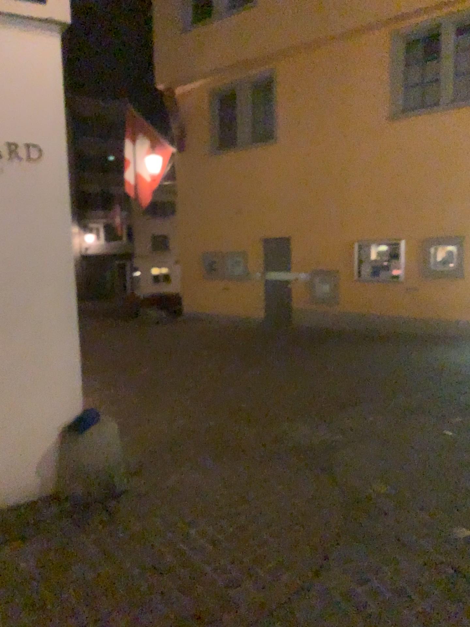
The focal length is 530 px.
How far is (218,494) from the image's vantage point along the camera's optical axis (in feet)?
11.4

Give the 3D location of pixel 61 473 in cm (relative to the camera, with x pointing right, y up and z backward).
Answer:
(-116, -111, -353)

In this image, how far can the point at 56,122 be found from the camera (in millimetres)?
3344

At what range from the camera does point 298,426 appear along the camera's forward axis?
185 inches

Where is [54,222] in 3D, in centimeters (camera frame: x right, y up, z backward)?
(-117, 54, -341)

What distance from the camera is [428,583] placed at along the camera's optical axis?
2.54 m

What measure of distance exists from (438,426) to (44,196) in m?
3.68

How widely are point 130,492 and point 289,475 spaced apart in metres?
1.12

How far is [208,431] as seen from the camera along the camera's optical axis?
4.57m

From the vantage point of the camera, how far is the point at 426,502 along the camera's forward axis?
3.35 meters

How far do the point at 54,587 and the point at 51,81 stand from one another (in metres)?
2.89

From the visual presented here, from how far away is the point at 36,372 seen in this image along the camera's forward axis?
11.3 ft

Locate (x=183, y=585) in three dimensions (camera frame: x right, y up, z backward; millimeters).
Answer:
(-245, -1352, -2555)

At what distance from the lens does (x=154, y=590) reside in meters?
2.52

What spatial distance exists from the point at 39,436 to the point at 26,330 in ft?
2.32

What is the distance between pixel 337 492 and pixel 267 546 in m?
0.82

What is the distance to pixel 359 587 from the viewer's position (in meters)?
2.51
